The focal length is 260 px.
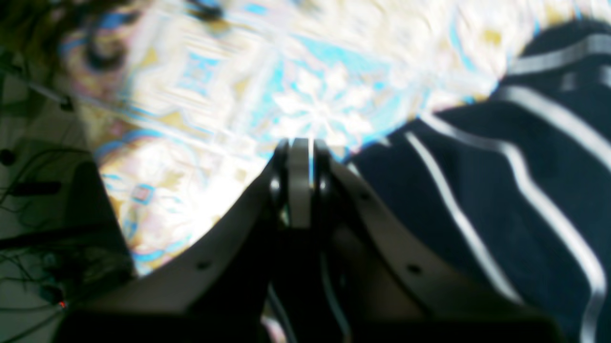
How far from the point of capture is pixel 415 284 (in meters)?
0.05

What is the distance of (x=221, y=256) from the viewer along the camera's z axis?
60mm

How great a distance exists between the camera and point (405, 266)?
5.7cm

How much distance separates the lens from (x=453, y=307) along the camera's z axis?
0.05 metres

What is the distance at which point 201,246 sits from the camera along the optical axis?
0.208 ft

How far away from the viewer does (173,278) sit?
0.05m

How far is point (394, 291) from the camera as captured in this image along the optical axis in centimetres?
5.7

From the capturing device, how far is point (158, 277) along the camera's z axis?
5.4cm
